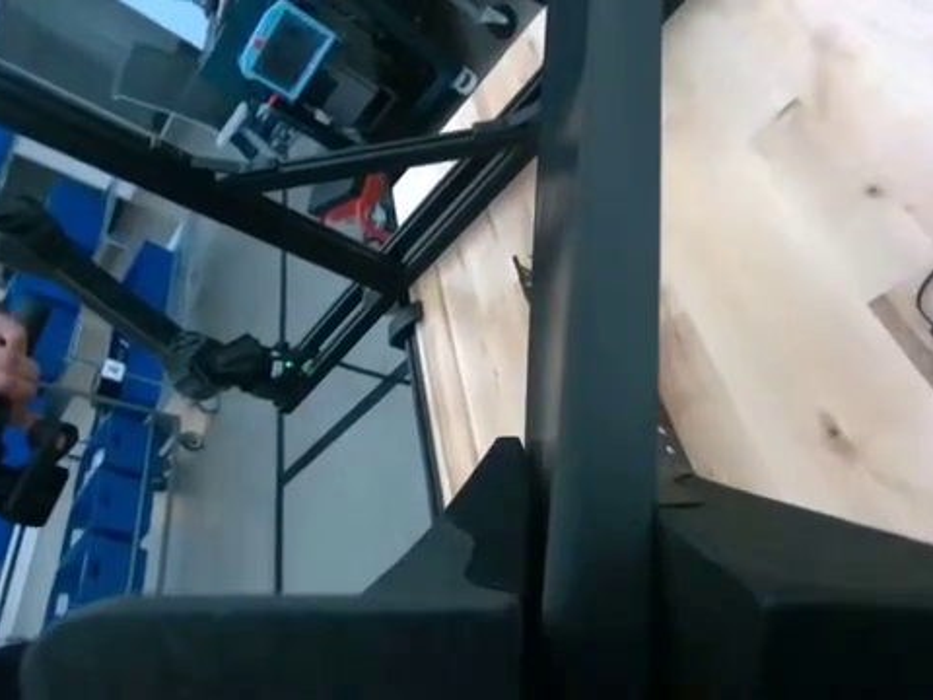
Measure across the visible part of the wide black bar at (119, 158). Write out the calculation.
Real size: about 4.1 cm
Edge pixels: (113, 174), (132, 131)
Apparent size = sqrt((132 - 113)^2 + (174 - 131)^2) = 47 px
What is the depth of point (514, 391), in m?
0.542
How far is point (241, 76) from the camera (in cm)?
235.7
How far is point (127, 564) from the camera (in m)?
3.115
